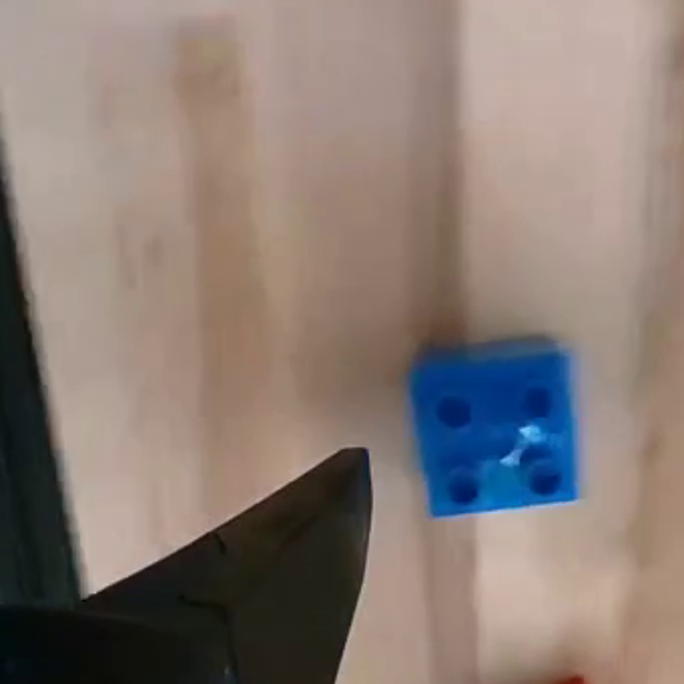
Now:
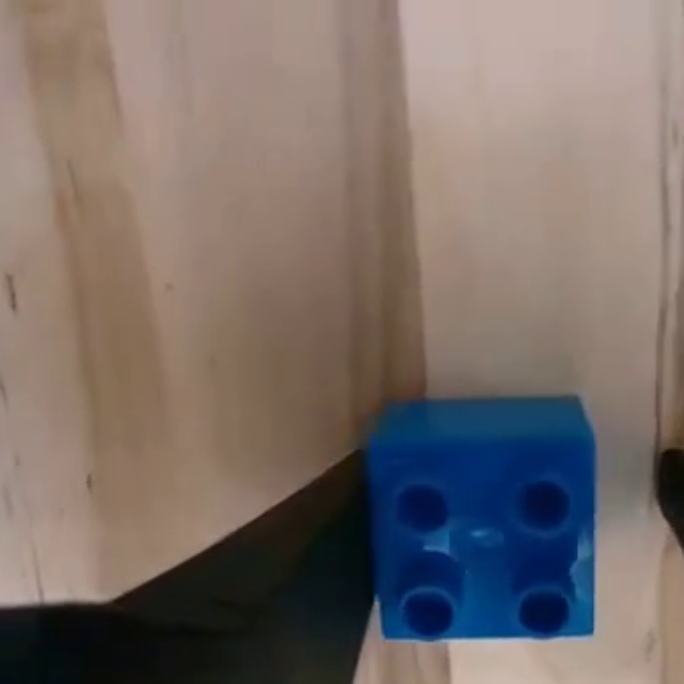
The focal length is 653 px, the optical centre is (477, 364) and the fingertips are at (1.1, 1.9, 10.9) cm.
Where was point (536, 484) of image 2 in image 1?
[534, 389]
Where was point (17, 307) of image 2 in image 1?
[154, 269]
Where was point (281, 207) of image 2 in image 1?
[363, 195]
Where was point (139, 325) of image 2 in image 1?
[249, 285]
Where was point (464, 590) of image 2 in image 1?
[485, 471]
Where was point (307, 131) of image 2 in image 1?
[387, 143]
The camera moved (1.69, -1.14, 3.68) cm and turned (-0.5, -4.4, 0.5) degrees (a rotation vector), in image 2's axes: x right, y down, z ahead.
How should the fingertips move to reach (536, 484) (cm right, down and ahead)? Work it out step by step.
Same point in image 1: (534, 389)
Lens distortion: small
Corrected for the turn = (534, 389) rotated by (0.5, 4.4, -0.5) degrees = (585, 383)
Shift in y = 383 - 484 = -101 px
Pixels from centre = 383 - 364 = 19 px
Depth = (focal length · move down - pixels from centre · move ahead) / shift = (653 · (-1.14) - 19 · 3.68) / (-101) = (-744.42 - 69.92) / (-101) = -814.34 / (-101) = 8.1 cm
Right of the camera = (x - centre x) · depth / focal length = (536 - 477) · 8.1 / 653 = 0.7 cm
Down from the camera = (y - centre y) · depth / focal length = (484 - 364) · 8.1 / 653 = 1.5 cm
From the fingertips = (right, down, depth) - fingertips = (0.7, 1.5, 8.1) - (1.1, 1.9, 10.9) = (-0.4, -0.4, -2.8) cm
Between the fingers? maybe
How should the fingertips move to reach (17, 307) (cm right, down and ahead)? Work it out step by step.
Same point in image 1: (154, 269)
Lens distortion: small
Corrected for the turn = (154, 269) rotated by (0.5, 4.4, -0.5) degrees = (213, 269)
Shift in x = 213 - 17 = 196 px
Pixels from centre = 213 - 477 = -264 px
Depth = (focal length · move right - pixels from centre · move ahead) / shift = (653 · 1.69 - (-264) · 3.68) / 196 = (1103.57 - (-971.52)) / 196 = 2075.09 / 196 = 10.6 cm
Right of the camera = (x - centre x) · depth / focal length = (17 - 477) · 10.6 / 653 = -7.5 cm
Down from the camera = (y - centre y) · depth / focal length = (307 - 364) · 10.6 / 653 = -0.9 cm
From the fingertips = (right, down, depth) - fingertips = (-7.5, -0.9, 10.6) - (1.1, 1.9, 10.9) = (-8.6, -2.8, -0.3) cm
Between the fingers? no
